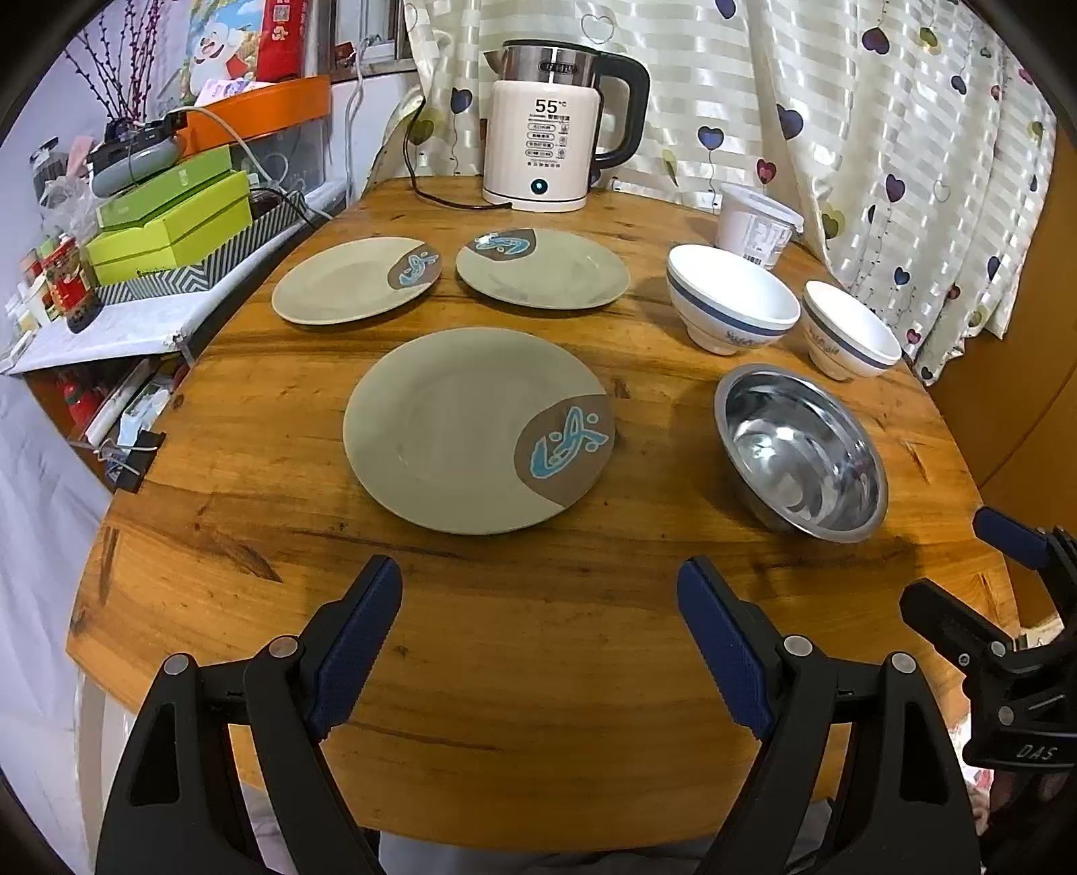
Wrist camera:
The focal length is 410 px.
From the image, the width of the plate at 472,429 is estimated at 0.15 m.
Looking through the camera, the plate at 472,429 is about 0.23 m away.
Looking at the steel bowl and the electric kettle, the camera sits closer to the steel bowl.
